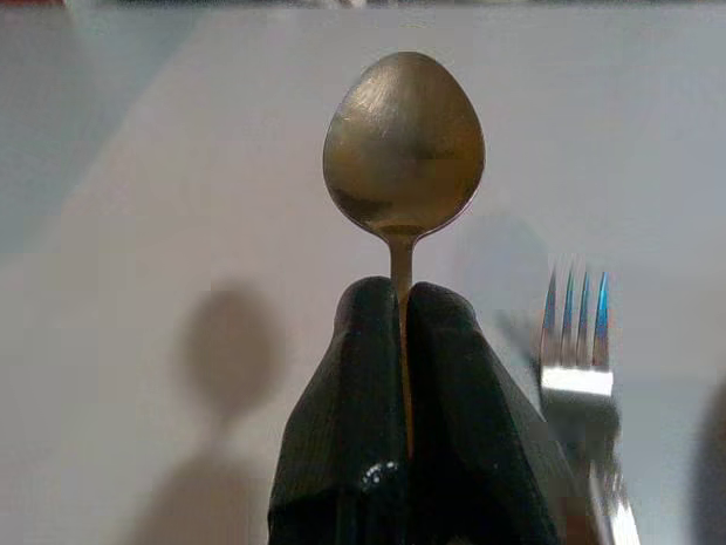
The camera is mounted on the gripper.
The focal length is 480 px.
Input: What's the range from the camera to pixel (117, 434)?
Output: 155 millimetres.
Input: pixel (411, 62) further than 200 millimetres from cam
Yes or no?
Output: No.
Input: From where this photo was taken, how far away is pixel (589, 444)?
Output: 150 millimetres.
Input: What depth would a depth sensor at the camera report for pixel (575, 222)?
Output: 236 millimetres.
